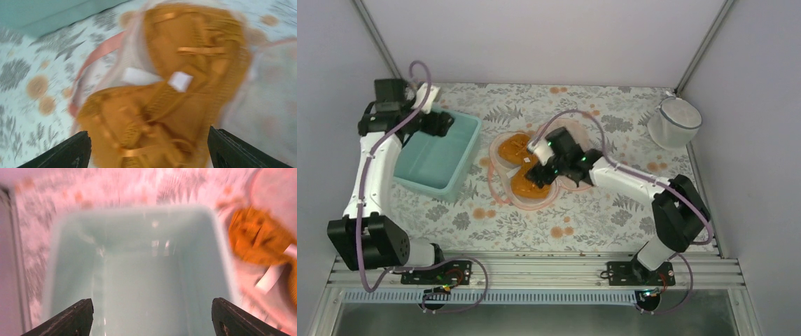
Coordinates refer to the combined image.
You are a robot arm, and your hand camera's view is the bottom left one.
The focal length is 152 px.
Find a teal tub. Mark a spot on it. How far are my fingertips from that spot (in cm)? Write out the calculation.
Where the fingertips would meet: at (152, 306), depth: about 9.5 cm
Teal tub: at (140, 214), depth: about 20.8 cm
Ahead = object depth - fingertip depth = 20.8 - 9.5 = 11.3 cm
Right of the fingertips: about -1.4 cm
Down from the fingertips: about -8.6 cm
Straight-line distance = sqrt(ahead^2 + right^2 + down^2) = sqrt(11.3^2 + (-1.4)^2 + (-8.6)^2) = 14.3 cm
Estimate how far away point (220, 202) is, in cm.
36.7
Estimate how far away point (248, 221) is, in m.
0.299
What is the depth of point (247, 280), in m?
0.291
